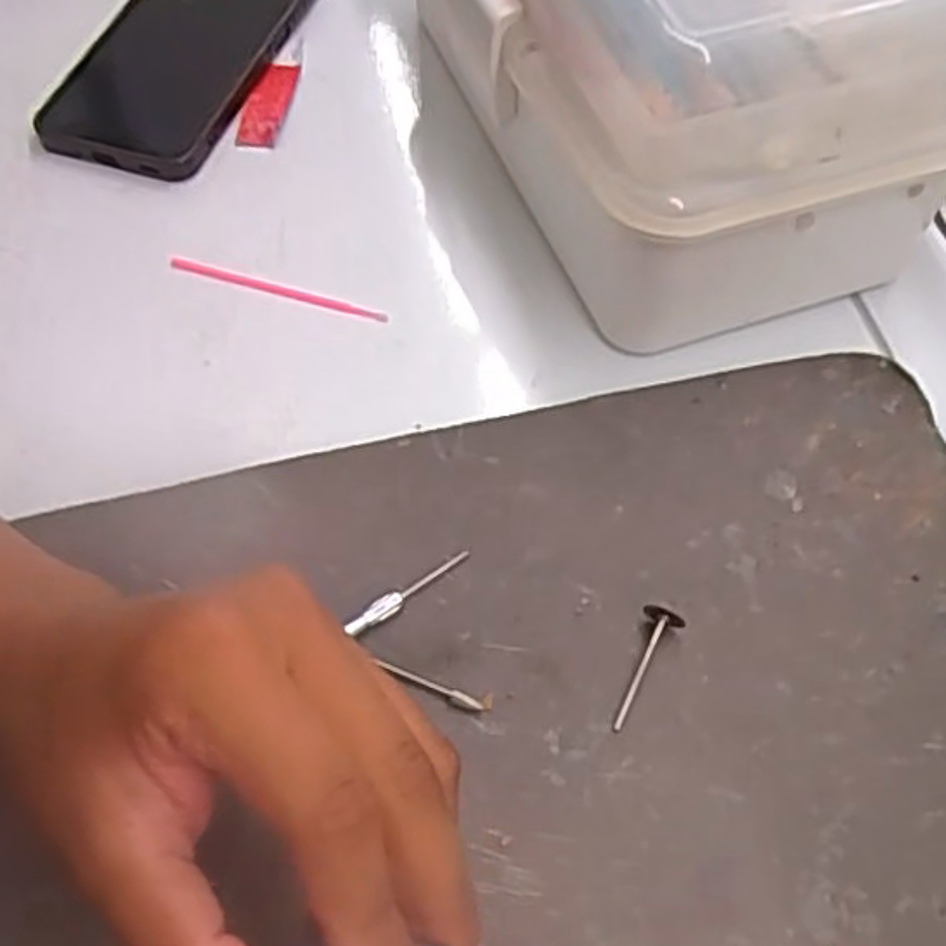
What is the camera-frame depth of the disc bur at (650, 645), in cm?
32.5
